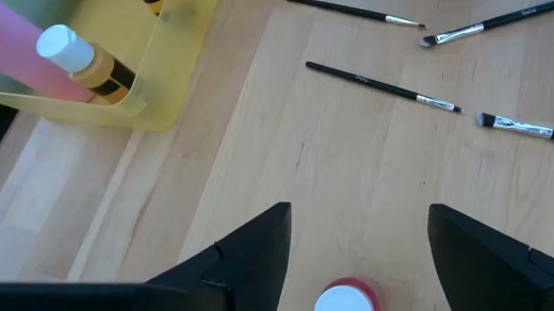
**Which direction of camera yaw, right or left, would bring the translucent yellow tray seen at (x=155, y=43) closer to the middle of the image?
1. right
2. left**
2.

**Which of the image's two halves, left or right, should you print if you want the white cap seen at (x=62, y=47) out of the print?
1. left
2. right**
2.

